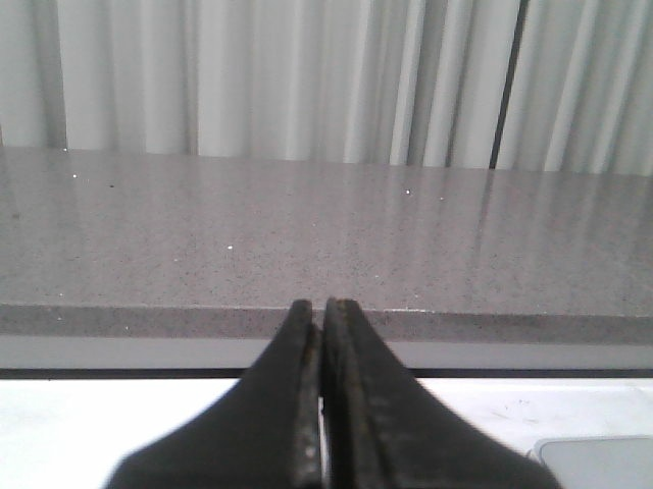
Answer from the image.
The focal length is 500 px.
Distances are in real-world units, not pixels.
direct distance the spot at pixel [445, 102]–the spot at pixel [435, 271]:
59.5 cm.
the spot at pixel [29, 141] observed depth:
110.2 cm.
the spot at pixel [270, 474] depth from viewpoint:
5.6 cm.
